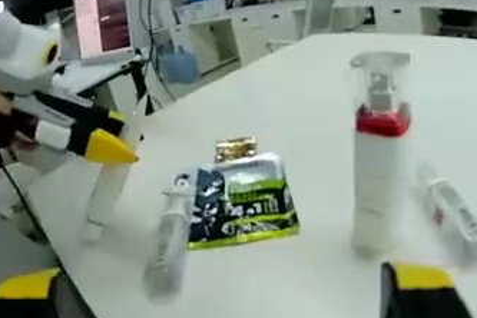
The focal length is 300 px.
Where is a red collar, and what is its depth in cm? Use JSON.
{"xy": [383, 123], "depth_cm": 17.6}
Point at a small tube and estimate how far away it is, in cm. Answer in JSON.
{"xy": [456, 211], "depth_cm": 19.7}
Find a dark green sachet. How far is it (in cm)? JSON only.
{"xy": [245, 198], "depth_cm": 34.1}
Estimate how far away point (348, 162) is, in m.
0.355
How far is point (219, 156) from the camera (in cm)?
44.8
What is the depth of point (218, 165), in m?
0.423
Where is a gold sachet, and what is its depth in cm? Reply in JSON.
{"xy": [237, 149], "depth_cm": 45.7}
